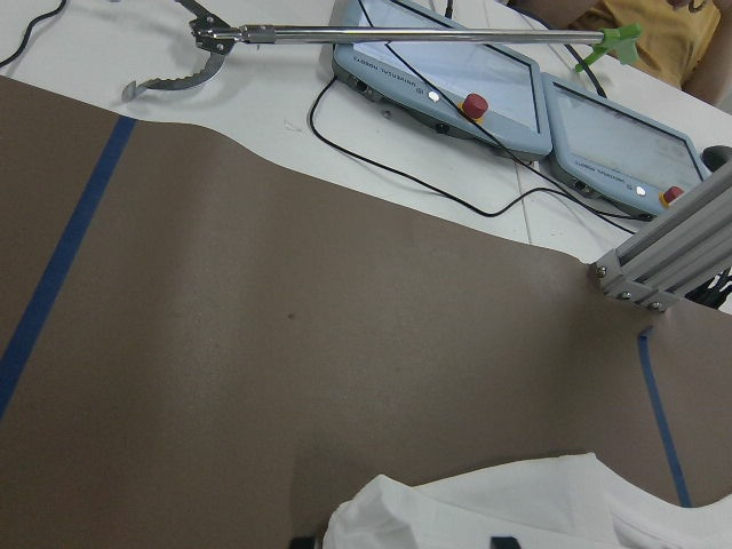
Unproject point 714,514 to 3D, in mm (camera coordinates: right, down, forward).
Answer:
(226, 154, 344)

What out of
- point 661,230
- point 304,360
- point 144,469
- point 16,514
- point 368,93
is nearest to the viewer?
point 16,514

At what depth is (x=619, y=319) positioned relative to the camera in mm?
421

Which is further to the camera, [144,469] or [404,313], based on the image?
[404,313]

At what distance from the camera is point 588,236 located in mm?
653

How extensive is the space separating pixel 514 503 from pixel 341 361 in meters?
0.121

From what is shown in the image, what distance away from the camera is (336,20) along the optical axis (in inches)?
27.14

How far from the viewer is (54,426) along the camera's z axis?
0.745ft

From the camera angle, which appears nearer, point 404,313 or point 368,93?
point 404,313

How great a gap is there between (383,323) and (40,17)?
444 millimetres

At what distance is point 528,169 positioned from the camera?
68.3 cm

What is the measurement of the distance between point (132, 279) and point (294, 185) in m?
0.128

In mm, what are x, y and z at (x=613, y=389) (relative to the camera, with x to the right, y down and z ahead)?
(175, 79, 377)

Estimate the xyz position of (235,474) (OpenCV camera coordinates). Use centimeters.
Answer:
(-6.1, 9.1, 24.6)

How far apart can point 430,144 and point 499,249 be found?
0.258 metres

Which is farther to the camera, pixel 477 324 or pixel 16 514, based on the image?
pixel 477 324

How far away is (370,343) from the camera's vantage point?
12.42 inches

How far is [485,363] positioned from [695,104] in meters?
1.003

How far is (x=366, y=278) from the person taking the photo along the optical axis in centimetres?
34.2

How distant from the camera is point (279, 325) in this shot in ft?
0.978

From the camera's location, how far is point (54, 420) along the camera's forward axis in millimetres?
228

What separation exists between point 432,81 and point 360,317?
434mm

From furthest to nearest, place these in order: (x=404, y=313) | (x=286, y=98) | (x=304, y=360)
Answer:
(x=286, y=98)
(x=404, y=313)
(x=304, y=360)
